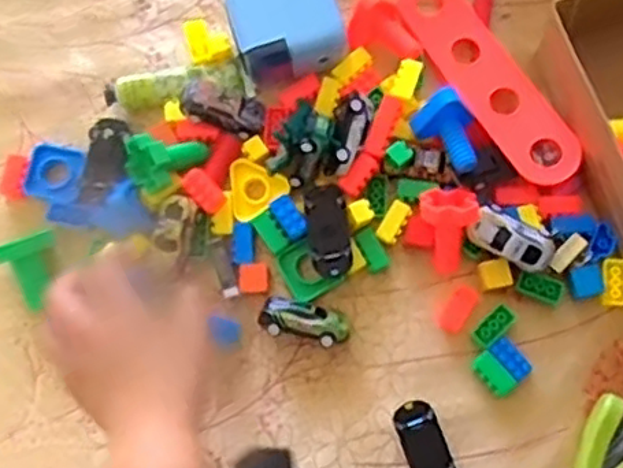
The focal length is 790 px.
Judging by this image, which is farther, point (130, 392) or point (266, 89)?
point (266, 89)

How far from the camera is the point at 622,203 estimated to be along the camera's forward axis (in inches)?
21.04

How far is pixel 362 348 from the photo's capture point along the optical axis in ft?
1.917

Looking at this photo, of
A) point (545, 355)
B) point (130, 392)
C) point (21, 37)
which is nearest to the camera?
point (130, 392)

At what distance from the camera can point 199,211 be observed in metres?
0.575

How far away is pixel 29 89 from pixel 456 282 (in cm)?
36.5

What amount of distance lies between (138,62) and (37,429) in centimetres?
28.5

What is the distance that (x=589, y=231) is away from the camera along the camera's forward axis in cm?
57.3

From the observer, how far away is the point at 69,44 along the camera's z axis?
0.635m

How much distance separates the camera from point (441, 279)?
57.9cm

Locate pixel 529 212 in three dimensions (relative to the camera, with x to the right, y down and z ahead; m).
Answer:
(0.161, -0.016, 0.577)

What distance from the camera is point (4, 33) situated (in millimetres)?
641

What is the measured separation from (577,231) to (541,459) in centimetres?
16.5

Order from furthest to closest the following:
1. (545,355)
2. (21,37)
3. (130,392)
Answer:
(21,37)
(545,355)
(130,392)

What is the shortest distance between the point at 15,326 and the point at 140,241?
4.89 inches

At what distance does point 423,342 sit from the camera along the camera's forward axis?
578 millimetres

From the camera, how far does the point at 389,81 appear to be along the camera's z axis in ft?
1.951

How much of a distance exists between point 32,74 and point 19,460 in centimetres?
29.3

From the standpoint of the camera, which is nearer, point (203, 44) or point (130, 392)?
point (130, 392)

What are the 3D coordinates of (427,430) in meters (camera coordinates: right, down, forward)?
(0.082, 0.137, 0.555)

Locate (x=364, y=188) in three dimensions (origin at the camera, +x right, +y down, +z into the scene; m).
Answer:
(0.039, -0.034, 0.579)

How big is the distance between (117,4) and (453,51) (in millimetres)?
272
